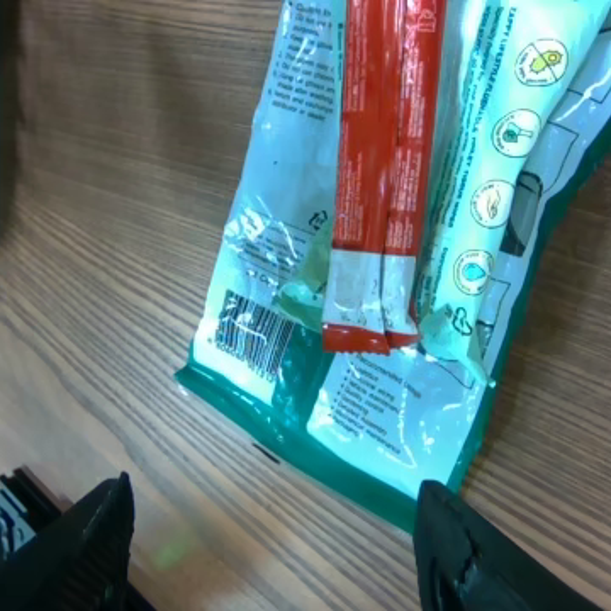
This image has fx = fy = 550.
Robot, is the packet near x=370, y=418 under 20 cm from your finger tips?
1) Yes
2) No
Answer: 1)
How far laterally do the gripper fingers have to travel to be aligned with the barcode?
Answer: left: 0.9 cm
Along the approach direction, how far must the gripper still advance to reach the barcode?
1) 29.9 cm
2) 62.8 cm
3) 14.3 cm
Answer: 3)
